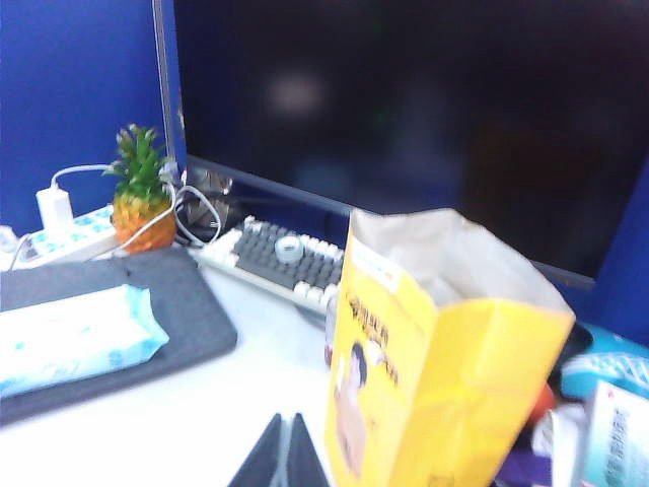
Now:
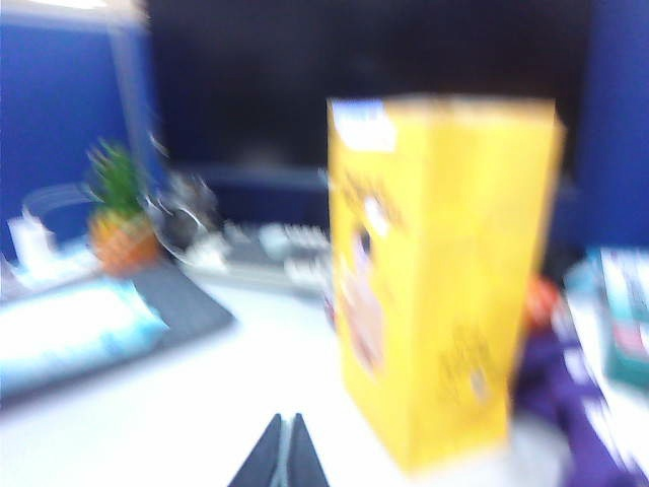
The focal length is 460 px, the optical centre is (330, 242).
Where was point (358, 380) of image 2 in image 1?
[336, 459]
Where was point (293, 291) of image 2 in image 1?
[300, 308]
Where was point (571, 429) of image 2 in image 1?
out of view
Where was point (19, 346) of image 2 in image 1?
[32, 360]
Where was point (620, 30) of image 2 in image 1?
out of view
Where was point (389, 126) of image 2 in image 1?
[401, 295]
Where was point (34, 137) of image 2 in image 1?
[67, 103]
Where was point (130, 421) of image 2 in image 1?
[124, 450]
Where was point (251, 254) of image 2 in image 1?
[265, 261]
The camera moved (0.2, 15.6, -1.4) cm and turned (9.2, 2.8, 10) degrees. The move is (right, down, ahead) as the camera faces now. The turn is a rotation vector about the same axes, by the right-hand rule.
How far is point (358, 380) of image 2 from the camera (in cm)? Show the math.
In image 1: (336, 459)
Lens distortion: small
Without the rotation = (336, 459) rotated by (-9.2, -2.8, -10) degrees = (361, 554)
Shift in y = 554 − 380 = 174 px
Pixels from centre = 554 − 242 = 312 px
Depth = (focal length × move down − pixels from centre × move ahead) / shift = (460 × 15.6 − 312 × (-1.4)) / 174 = (7176 − (-436.8)) / 174 = 7612.8 / 174 = 43.8 cm
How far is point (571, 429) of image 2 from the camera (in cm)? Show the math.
In image 1: out of view, so can't triangulate
Depth ≈ 34.7 cm
